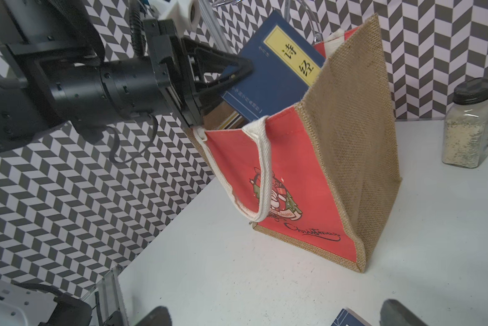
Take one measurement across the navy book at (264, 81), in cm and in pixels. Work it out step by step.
Real size ≈ 13.2 cm
Edges: (239, 113), (301, 36)
Apparent size = sqrt((301 - 239)^2 + (113 - 36)^2) = 99 px
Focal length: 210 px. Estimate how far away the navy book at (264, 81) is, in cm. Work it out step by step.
Depth = focal length * real size / apparent size = 210 * 13.2 / 99 = 28.0 cm
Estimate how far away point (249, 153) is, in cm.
25.2
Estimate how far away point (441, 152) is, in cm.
35.3
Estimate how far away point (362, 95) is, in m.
0.239
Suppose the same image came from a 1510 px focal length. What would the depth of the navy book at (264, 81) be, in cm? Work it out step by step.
Depth = focal length * real size / apparent size = 1510 * 13.2 / 99 = 201.3 cm
